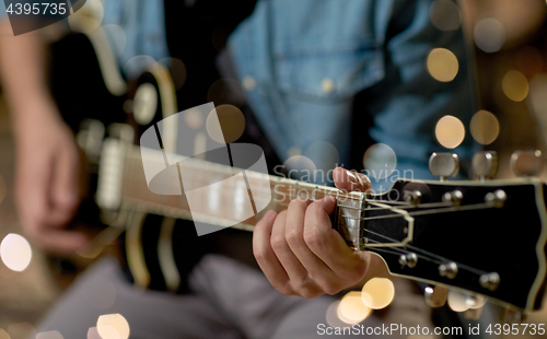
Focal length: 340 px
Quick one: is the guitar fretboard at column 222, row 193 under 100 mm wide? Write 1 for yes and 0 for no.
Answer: 1
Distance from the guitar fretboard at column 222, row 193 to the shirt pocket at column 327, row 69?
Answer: Approximately 187 mm.
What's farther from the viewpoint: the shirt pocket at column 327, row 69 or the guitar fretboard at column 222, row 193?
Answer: The shirt pocket.
